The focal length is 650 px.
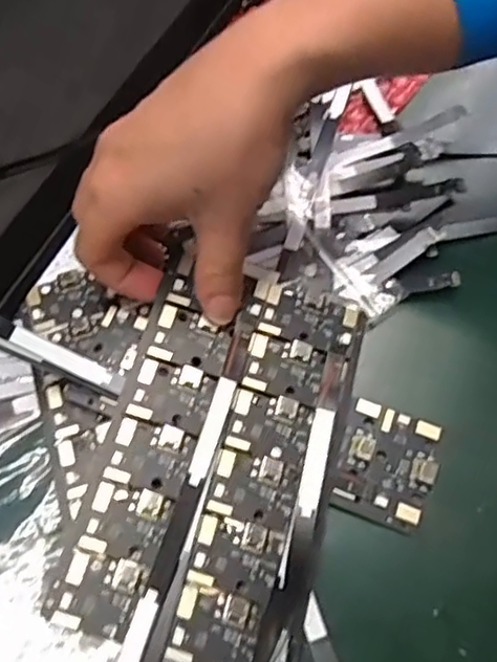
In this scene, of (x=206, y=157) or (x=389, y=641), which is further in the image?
(x=389, y=641)

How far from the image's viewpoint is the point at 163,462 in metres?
0.22

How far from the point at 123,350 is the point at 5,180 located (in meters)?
0.08

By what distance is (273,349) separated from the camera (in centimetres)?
24.5

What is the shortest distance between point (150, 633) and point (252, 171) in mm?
143

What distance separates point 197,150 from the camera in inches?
7.63

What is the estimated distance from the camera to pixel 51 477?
235mm

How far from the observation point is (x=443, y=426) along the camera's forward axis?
0.797ft

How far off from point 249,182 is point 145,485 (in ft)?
0.34

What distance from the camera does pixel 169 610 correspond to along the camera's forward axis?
8.05 inches

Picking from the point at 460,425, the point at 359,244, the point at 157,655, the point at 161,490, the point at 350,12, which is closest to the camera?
the point at 350,12

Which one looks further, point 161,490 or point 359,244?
point 359,244

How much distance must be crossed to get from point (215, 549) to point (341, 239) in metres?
0.13

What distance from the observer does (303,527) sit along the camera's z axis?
21.3 centimetres

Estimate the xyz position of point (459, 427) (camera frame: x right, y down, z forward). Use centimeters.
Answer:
(7.7, 3.5, 24.4)

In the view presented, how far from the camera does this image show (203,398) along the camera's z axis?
9.18 inches

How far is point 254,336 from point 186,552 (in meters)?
0.08

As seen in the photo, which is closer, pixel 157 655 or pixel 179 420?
pixel 157 655

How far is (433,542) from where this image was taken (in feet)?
0.74

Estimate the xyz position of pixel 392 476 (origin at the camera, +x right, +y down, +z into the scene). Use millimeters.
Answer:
(50, 51, 234)

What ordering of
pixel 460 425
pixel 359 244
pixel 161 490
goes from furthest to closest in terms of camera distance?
pixel 359 244, pixel 460 425, pixel 161 490

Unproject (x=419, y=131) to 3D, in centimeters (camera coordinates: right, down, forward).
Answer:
(7.7, -9.0, 29.1)

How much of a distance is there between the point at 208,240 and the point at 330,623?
131 millimetres
